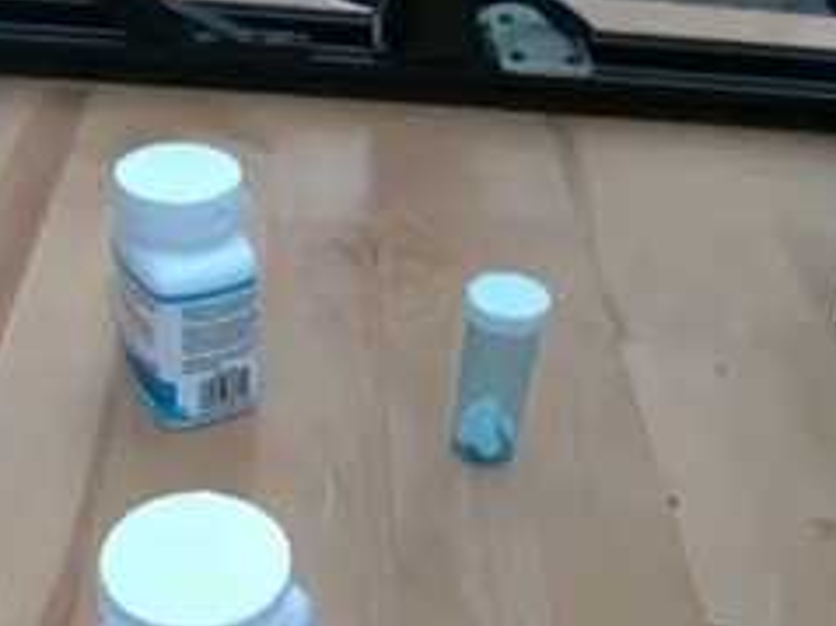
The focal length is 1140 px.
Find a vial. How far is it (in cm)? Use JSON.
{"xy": [512, 302], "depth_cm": 35.6}
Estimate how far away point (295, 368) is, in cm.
41.9
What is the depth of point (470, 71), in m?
0.59
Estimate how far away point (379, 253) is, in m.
0.48
